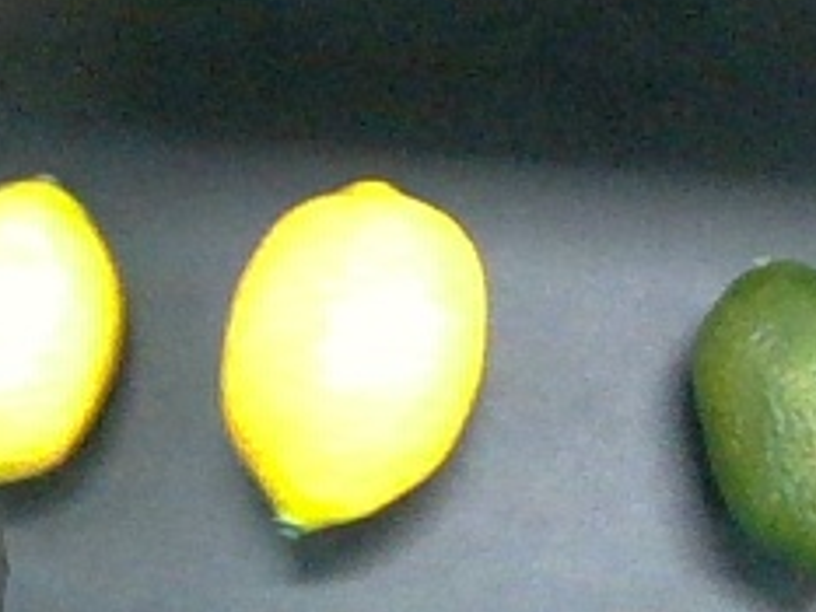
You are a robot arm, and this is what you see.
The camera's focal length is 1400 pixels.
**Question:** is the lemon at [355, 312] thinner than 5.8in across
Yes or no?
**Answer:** Yes.

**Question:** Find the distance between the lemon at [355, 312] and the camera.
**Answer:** 31.7cm.

